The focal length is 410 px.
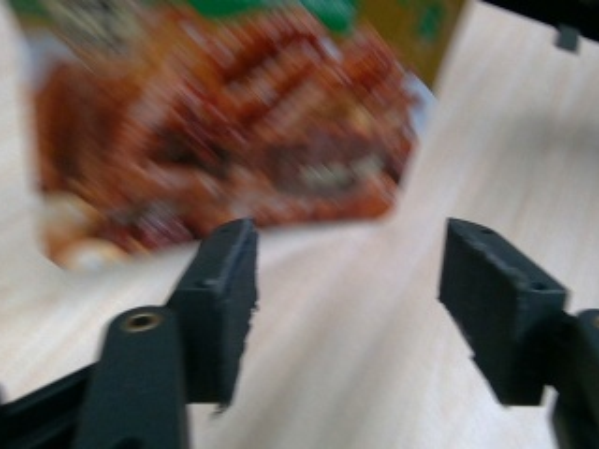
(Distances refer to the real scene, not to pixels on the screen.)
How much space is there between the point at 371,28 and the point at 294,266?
11.3 cm

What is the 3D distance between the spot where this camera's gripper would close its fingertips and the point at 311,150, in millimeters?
83

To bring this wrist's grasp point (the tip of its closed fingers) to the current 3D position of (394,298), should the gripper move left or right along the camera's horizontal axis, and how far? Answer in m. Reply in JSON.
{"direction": "right", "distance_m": 0.033}

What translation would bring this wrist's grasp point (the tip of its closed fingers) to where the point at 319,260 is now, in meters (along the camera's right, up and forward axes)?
(-0.004, -0.011, 0.094)

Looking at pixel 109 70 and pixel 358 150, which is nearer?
pixel 109 70

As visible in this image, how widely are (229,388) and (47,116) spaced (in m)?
0.122

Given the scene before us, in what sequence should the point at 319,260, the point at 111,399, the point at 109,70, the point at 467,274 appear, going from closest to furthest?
the point at 111,399 → the point at 467,274 → the point at 109,70 → the point at 319,260

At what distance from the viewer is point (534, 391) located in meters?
0.074

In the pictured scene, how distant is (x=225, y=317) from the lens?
73 millimetres

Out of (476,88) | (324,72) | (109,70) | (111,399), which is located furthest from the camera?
(476,88)

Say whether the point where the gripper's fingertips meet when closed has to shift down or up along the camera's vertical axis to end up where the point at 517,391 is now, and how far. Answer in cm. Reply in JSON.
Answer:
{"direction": "down", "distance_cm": 2.4}

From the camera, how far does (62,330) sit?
178 millimetres

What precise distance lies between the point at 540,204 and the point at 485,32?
0.210 m

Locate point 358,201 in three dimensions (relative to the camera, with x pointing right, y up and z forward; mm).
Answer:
(31, 12, 215)

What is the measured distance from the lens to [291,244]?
21.3 cm

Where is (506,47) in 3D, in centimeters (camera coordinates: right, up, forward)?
(18.5, 15.9, 35.5)

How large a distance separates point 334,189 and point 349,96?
0.165 feet

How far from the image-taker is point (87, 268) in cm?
19.3

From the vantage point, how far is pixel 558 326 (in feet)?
0.227

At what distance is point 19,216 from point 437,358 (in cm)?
21.7

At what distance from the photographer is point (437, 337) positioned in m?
0.187

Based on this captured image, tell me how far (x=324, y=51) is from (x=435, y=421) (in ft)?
0.512

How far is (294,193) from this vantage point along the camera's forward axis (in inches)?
7.92

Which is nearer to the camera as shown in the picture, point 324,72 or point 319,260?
point 324,72

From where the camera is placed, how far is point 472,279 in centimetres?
8.6

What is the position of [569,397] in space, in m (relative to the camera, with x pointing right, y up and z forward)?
(0.044, -0.029, 0.065)

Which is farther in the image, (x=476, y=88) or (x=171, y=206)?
(x=476, y=88)
